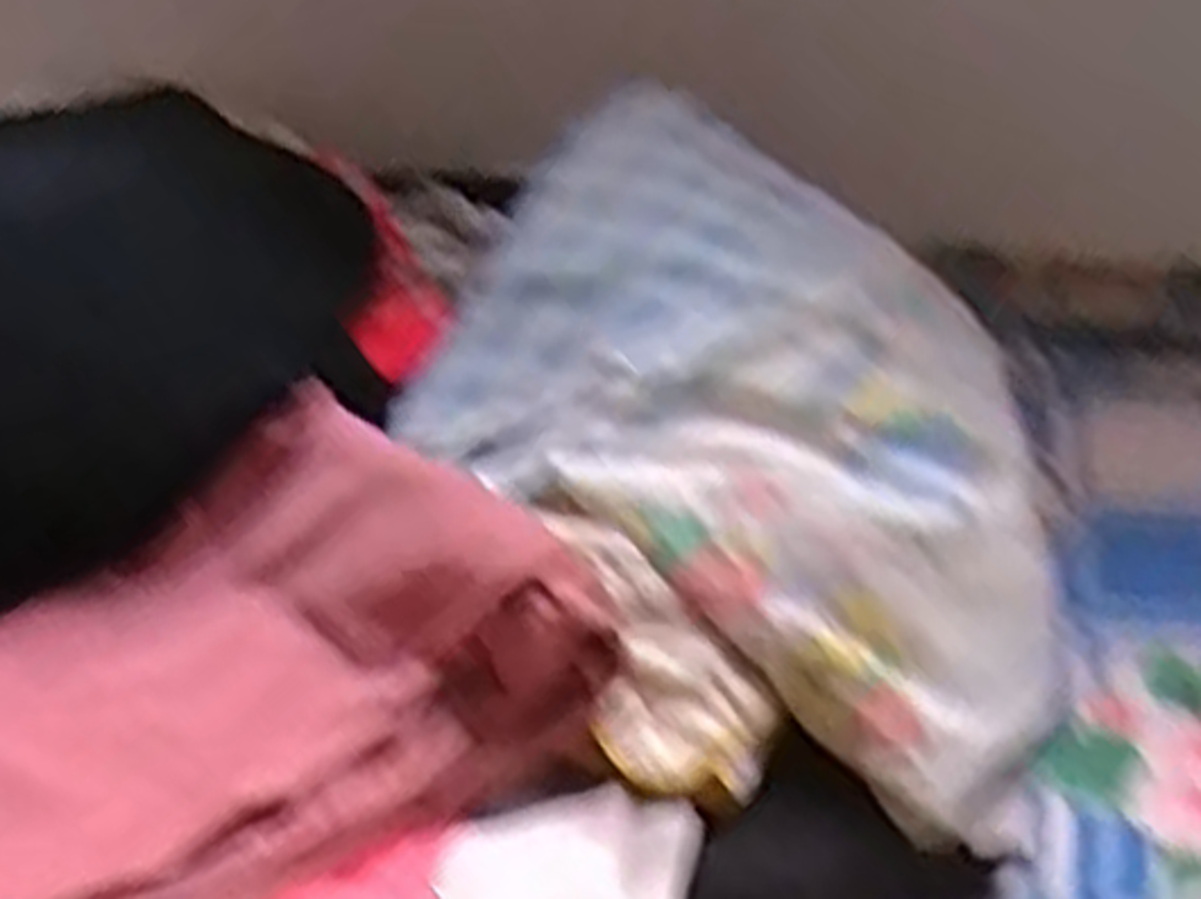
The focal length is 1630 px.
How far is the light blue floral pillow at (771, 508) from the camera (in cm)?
86.0
